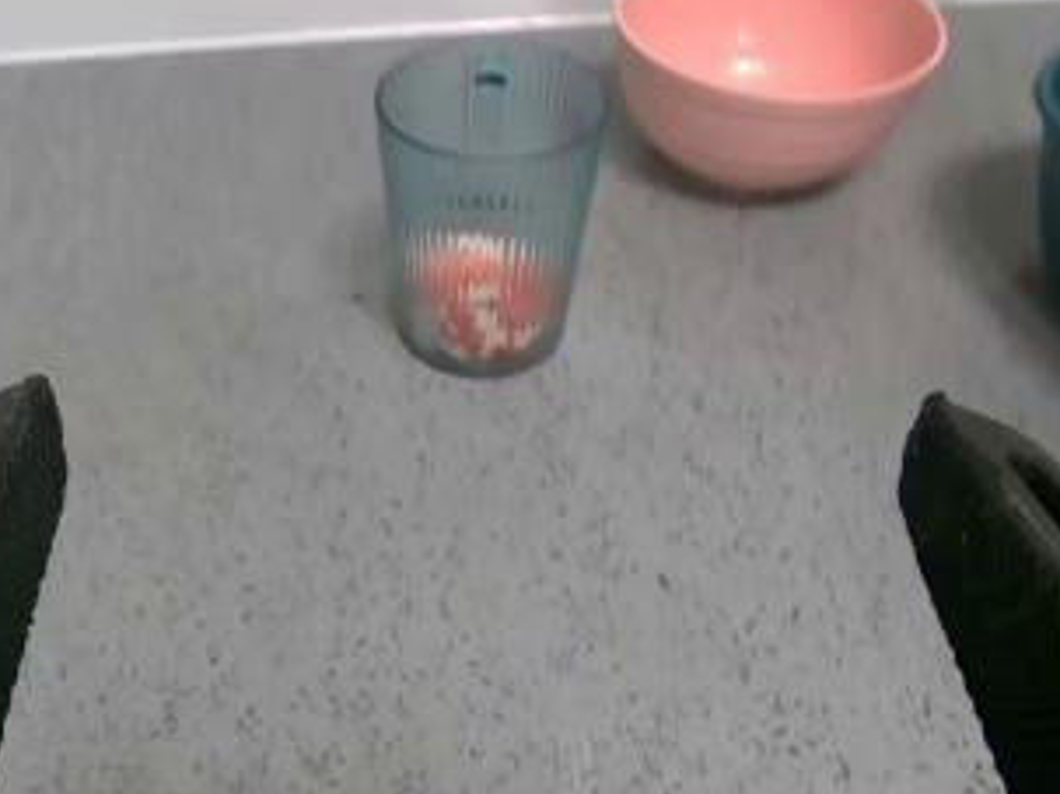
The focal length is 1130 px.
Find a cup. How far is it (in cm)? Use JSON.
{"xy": [488, 204], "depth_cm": 40.3}
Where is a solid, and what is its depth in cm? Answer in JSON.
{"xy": [474, 292], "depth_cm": 43.3}
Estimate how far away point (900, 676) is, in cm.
36.5
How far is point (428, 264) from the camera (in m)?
0.431
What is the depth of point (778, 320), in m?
0.483
